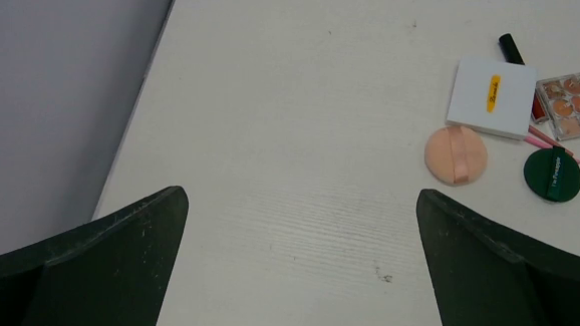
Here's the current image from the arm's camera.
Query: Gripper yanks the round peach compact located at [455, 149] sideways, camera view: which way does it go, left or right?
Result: left
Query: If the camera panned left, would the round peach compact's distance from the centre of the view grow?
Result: yes
